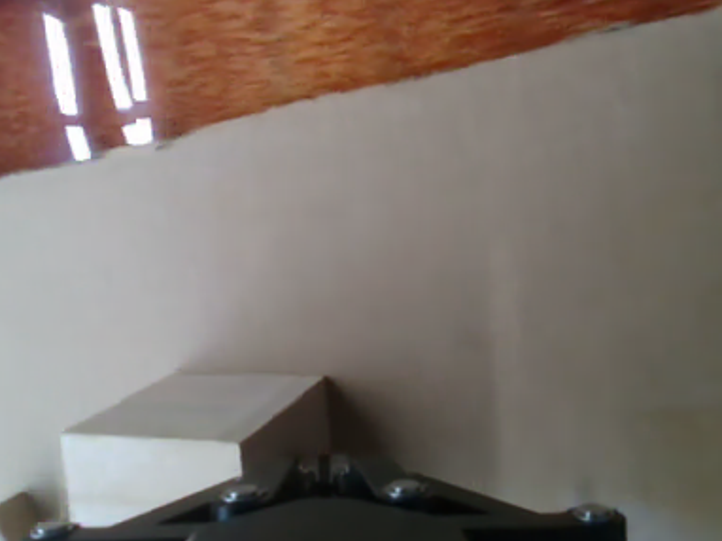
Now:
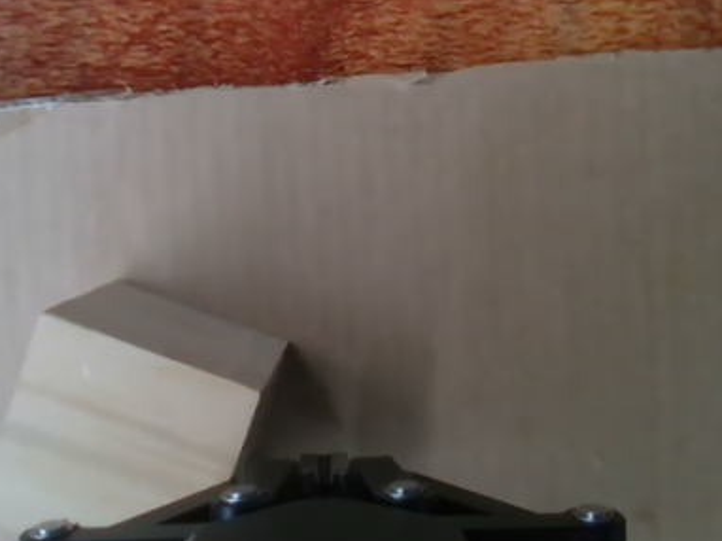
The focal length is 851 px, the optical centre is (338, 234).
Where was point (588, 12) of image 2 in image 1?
[291, 61]
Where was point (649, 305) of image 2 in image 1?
[377, 337]
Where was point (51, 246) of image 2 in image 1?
out of view
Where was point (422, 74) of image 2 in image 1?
[159, 141]
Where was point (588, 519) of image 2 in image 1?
on the gripper
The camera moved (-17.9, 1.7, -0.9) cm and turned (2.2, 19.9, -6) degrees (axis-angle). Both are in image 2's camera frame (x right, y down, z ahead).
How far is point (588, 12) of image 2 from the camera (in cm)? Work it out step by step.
Match in image 1: (291, 61)
Lens distortion: small
Without the rotation = (291, 61) rotated by (-2.2, -19.9, 6) degrees = (-3, 62)
Shift in x = -3 - 588 = -591 px
Pixels from centre = -3 - 338 = -341 px
Depth = (focal length · move right - pixels from centre · move ahead) / shift = (851 · (-17.9) - (-341) · (-0.9)) / (-591) = (-15232.9 - 306.9) / (-591) = -15539.8 / (-591) = 26.3 cm
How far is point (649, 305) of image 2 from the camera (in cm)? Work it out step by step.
Match in image 1: (377, 337)
Lens distortion: small
Without the rotation = (377, 337) rotated by (-2.2, -19.9, 6) degrees = (59, 364)
Shift in x = 59 - 649 = -590 px
Pixels from centre = 59 - 338 = -279 px
Depth = (focal length · move right - pixels from centre · move ahead) / shift = (851 · (-17.9) - (-279) · (-0.9)) / (-590) = (-15232.9 - 251.1) / (-590) = -15484 / (-590) = 26.2 cm
